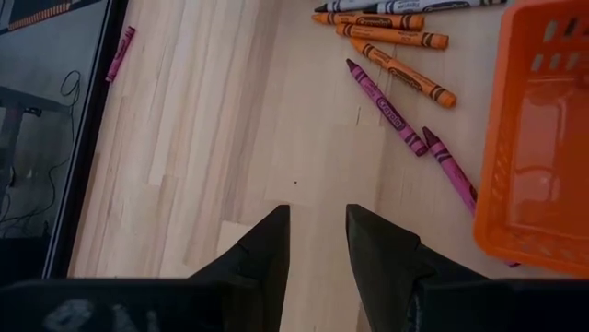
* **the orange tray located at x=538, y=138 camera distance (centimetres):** 16.4
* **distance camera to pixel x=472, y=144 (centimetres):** 18.2
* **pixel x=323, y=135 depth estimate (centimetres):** 23.3
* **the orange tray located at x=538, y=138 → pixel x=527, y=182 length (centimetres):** 2.5
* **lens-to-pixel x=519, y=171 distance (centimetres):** 16.6
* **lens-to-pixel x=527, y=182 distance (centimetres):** 16.3
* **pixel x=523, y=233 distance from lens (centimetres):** 15.7
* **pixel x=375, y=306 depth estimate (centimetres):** 8.1
